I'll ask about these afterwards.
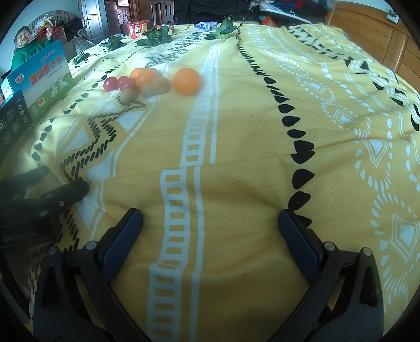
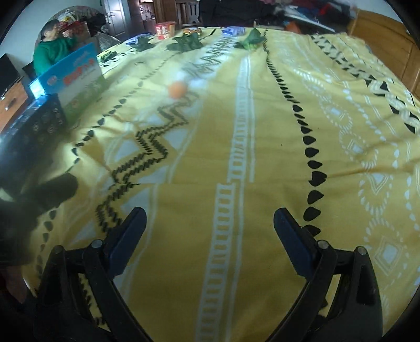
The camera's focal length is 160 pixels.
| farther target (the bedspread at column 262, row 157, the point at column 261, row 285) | bedspread at column 262, row 157 |
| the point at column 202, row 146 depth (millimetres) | 191 |
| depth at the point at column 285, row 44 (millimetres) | 539 |
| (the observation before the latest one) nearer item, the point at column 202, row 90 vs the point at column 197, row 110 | point at column 197, row 110 |
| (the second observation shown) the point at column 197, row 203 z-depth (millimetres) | 149 |
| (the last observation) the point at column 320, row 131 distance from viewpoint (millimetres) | 177 |
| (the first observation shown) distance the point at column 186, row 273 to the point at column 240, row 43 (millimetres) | 536 |
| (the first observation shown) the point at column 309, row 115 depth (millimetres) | 135 |
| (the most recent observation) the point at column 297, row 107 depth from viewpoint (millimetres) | 213 |
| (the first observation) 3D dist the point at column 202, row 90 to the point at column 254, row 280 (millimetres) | 198 |
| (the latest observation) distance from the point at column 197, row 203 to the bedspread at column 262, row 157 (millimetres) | 84 |
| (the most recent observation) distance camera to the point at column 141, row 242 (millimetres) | 124 |
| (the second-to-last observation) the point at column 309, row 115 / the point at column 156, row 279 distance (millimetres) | 186 |
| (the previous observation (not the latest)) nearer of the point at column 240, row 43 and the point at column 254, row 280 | point at column 254, row 280 |
